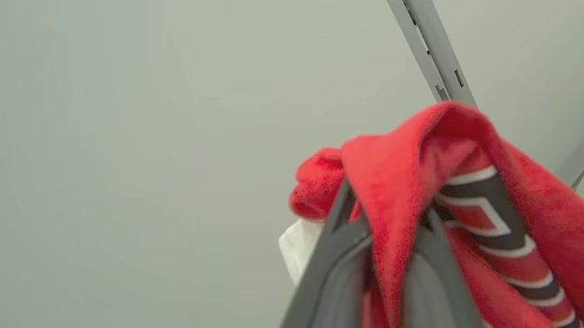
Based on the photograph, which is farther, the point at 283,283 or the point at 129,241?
the point at 283,283

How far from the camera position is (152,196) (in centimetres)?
54.5

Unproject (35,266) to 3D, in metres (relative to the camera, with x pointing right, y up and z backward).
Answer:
(-0.272, -0.110, -0.505)

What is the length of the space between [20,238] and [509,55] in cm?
81.0

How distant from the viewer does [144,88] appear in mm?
525

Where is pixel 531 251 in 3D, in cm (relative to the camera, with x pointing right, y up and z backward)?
(5.8, -2.1, -9.4)

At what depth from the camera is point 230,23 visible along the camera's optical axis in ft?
1.830

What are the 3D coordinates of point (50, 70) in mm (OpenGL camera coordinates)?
(-251, 100, -486)

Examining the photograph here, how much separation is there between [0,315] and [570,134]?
3.385 ft

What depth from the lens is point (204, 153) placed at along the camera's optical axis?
564 millimetres

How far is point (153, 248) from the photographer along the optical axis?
553mm

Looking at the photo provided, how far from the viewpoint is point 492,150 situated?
3.50 inches

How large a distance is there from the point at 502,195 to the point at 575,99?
0.987 metres

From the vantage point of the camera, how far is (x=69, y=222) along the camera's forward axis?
512 mm

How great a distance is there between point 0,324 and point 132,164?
0.691ft

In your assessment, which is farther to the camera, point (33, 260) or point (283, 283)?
point (283, 283)

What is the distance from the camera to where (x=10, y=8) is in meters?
0.464

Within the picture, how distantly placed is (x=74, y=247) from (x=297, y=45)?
14.45 inches

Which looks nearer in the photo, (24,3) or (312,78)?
(24,3)

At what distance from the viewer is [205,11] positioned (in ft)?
1.780

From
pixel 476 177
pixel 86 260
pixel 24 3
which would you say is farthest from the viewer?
pixel 86 260

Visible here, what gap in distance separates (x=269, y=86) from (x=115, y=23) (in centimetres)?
19.4

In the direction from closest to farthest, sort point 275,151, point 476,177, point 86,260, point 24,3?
point 476,177
point 24,3
point 86,260
point 275,151
